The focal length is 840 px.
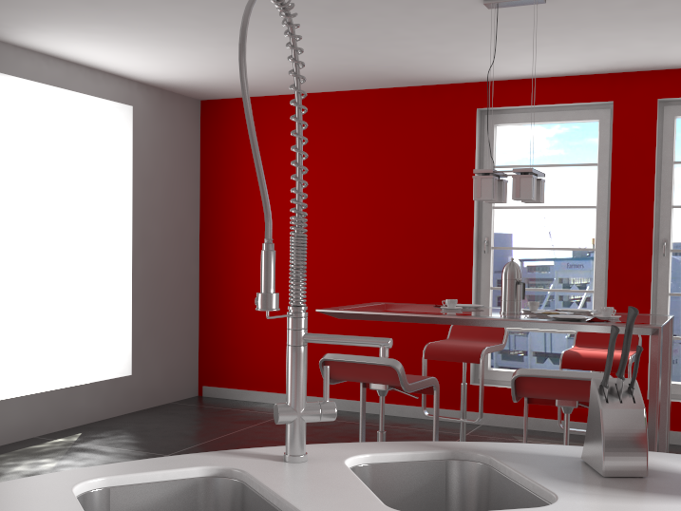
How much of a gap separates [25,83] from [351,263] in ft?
8.97

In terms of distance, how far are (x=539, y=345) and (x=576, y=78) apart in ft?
6.48

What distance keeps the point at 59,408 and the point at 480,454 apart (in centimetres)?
483

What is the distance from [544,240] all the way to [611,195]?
60 centimetres

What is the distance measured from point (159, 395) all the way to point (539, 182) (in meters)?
3.98

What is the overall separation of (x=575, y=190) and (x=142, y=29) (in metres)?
3.21

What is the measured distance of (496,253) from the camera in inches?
254

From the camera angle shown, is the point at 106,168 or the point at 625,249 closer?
the point at 625,249

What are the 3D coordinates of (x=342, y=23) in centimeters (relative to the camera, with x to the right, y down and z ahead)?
(1, -132, 486)

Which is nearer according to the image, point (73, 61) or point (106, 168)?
point (73, 61)

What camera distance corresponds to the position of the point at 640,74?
5.89 m

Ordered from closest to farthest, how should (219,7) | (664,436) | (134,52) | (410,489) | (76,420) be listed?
(410,489)
(664,436)
(219,7)
(134,52)
(76,420)

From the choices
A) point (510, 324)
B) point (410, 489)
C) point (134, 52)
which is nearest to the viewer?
point (410, 489)

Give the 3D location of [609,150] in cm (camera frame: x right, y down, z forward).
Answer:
(195, -76, 608)

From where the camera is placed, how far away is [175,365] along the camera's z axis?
7.18m

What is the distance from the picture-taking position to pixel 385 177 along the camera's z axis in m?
6.72

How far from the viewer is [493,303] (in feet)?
21.2

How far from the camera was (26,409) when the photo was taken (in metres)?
5.70

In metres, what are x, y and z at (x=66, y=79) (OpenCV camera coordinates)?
(-1.92, -1.23, 6.02)

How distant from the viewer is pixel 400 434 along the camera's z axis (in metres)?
5.97

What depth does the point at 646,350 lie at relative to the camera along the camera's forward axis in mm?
5849

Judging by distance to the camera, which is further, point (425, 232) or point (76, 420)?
point (425, 232)

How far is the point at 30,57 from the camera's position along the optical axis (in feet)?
18.8
